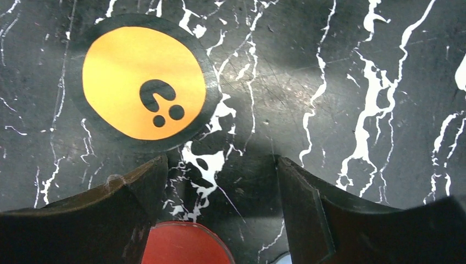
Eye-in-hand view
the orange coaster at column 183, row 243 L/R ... Left.
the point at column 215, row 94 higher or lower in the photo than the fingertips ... Higher.
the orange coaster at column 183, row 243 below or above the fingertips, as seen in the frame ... Below.
